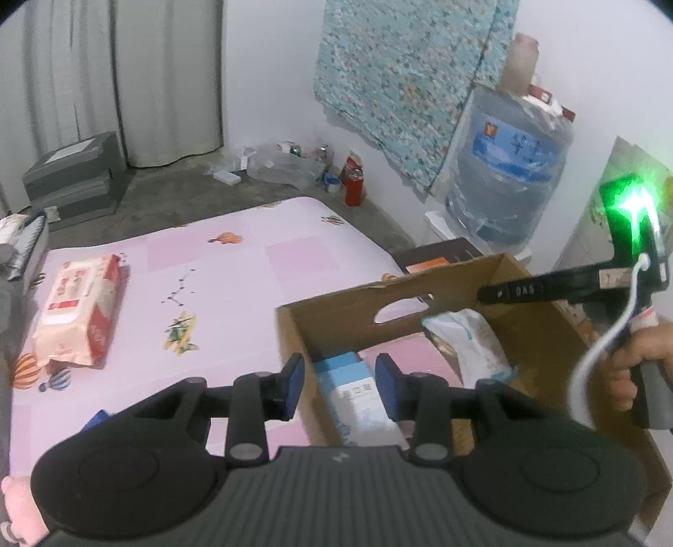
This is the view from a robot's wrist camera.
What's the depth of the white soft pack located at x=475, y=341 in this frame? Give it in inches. 12.7 inches
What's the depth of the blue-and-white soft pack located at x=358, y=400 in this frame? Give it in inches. 11.6 inches
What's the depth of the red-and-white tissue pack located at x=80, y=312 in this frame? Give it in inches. 11.5 inches
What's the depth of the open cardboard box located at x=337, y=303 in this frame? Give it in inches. 11.1 inches
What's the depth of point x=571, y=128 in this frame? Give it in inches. 19.2 inches
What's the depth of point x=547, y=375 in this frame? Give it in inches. 11.2 inches
